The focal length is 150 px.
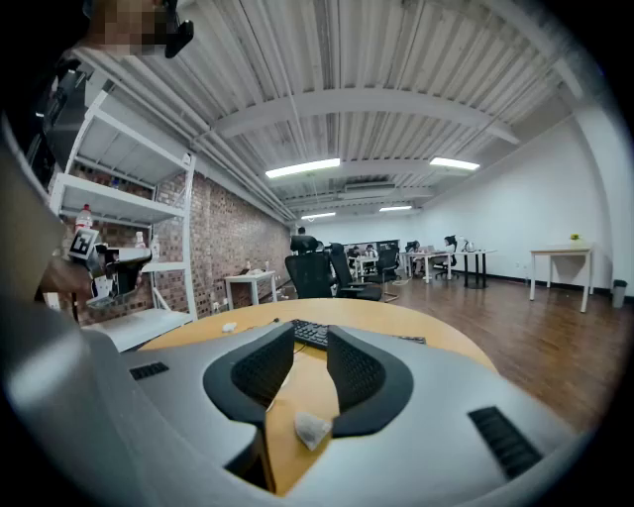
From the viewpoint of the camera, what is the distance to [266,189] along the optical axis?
284.3 cm

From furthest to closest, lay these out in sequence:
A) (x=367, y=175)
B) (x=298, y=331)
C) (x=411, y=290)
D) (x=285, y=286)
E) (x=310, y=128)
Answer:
(x=285, y=286), (x=367, y=175), (x=411, y=290), (x=310, y=128), (x=298, y=331)

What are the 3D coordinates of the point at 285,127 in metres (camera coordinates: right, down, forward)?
(-0.435, -1.799, 1.758)

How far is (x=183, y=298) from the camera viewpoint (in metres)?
1.376

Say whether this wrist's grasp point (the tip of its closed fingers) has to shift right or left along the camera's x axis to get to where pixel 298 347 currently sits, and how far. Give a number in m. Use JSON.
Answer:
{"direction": "left", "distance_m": 0.041}

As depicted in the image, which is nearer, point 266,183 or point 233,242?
point 233,242

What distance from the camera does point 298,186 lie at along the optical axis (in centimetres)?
365.5

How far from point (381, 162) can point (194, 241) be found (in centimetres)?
347.9

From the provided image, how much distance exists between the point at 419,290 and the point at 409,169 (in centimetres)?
253.1

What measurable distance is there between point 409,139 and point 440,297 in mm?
2829

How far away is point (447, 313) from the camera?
5.143ft

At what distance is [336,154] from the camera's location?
2509mm

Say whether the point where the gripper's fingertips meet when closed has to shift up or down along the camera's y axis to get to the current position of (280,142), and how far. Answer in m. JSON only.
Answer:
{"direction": "up", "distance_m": 1.830}

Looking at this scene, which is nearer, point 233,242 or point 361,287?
point 361,287

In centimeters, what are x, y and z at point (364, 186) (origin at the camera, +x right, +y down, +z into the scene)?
(118.2, -162.3, 342.4)

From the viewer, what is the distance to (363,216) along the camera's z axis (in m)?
4.781

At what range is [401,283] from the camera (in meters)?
3.389

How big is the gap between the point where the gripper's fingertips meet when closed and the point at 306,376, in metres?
0.255

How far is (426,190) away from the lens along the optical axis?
12.312 ft

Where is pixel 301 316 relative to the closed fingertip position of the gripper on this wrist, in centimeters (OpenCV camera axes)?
(-5.4, 21.7, 49.3)

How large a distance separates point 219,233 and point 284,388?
7.970 ft

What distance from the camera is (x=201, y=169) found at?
65.23 inches

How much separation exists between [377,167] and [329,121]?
1417 mm

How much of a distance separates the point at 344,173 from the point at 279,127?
157.0cm

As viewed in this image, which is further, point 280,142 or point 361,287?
point 280,142

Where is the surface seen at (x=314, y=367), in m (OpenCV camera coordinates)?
(-0.004, 0.256, 0.283)

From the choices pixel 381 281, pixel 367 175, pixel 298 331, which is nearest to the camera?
pixel 298 331
